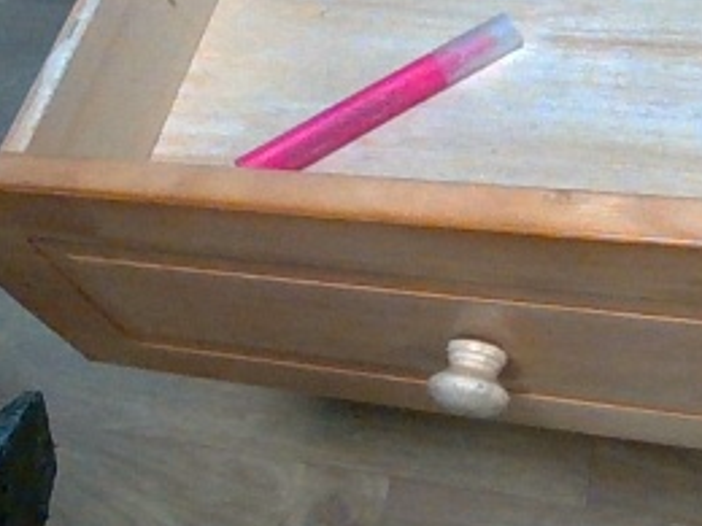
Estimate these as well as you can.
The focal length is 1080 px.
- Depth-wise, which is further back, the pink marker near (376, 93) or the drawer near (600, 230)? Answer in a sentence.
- That would be the pink marker.
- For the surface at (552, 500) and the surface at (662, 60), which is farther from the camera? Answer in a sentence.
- The surface at (552, 500) is the more distant one.
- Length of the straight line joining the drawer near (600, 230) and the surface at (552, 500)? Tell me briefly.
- ~41.6 cm
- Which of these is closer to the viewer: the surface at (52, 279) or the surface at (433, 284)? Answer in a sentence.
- That's the surface at (433, 284).
